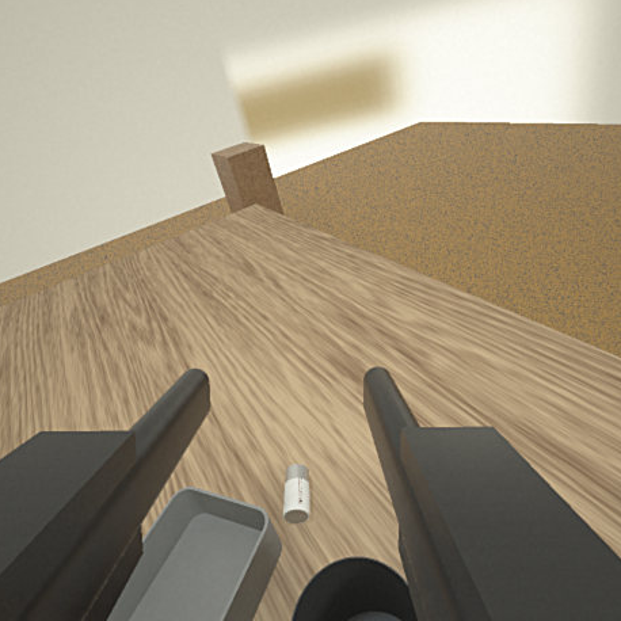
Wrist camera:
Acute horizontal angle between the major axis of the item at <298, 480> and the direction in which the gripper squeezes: 89 degrees
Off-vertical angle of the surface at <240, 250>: 90 degrees
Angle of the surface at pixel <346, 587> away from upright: 0 degrees
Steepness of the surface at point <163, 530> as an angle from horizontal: 90 degrees
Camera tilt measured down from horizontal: 33 degrees
